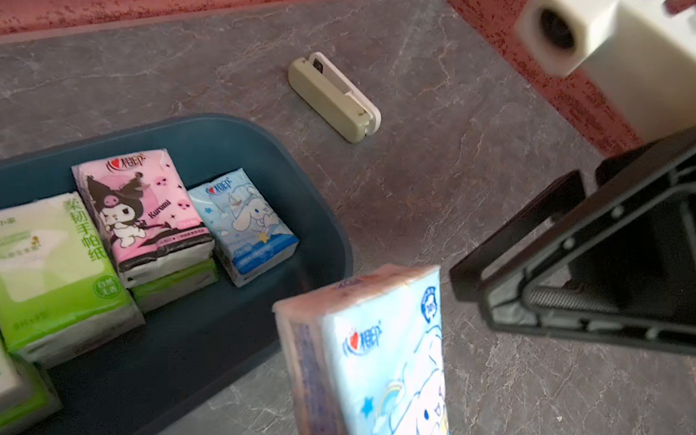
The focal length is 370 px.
Which one is deeper in the image, the light blue packet at pixel (384, 386) or the storage box at pixel (200, 353)?
the storage box
How far from the camera would you say the surface at (42, 243) is? A rough figure will do.
approximately 20 cm
Quick one: depth of the surface at (348, 21)? A rough figure will do.
approximately 53 cm
Straight-line distance, the surface at (348, 21) to the surface at (391, 390)? A rough figure will do.
approximately 52 cm
How far away does the surface at (677, 175) sit from the point where this was shot? A rough figure will do.
approximately 11 cm
Which of these is closer to the viewer: the surface at (406, 429) or the surface at (273, 97)?
the surface at (406, 429)
At what distance from the camera does the surface at (391, 390) appear? A rough figure will do.
approximately 10 cm
